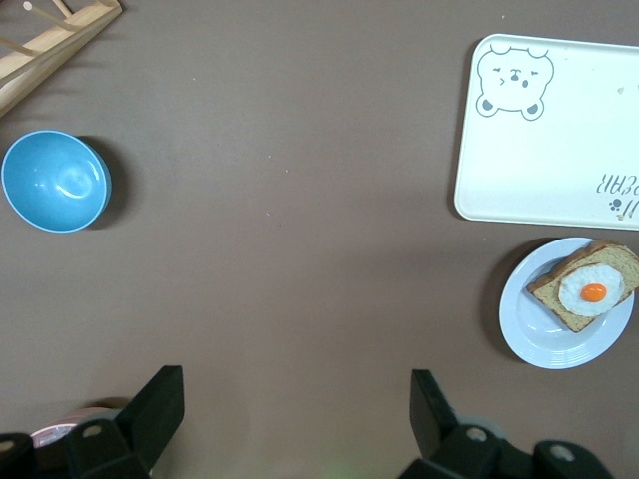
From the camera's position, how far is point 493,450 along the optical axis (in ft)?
0.32

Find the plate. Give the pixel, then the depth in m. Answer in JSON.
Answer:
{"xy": [534, 344], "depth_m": 0.628}

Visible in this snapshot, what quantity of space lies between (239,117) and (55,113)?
0.846 feet

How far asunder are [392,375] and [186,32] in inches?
24.03

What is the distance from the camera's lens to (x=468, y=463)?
0.09m

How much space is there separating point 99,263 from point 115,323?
9.9cm

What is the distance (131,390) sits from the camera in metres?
0.63

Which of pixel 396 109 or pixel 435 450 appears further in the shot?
pixel 396 109

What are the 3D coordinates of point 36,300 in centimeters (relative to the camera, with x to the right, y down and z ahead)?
(-44.3, 8.8, 59.3)

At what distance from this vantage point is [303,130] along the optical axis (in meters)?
0.56

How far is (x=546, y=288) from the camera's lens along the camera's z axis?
1.915 ft

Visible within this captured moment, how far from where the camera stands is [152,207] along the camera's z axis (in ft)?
1.89

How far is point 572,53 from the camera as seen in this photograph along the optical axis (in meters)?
0.56

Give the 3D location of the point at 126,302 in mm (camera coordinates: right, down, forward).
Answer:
(-307, 92, 601)

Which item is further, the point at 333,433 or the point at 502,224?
the point at 333,433

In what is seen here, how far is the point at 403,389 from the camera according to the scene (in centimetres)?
65.6

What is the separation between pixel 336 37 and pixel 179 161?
0.940 ft

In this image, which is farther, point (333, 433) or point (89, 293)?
point (333, 433)
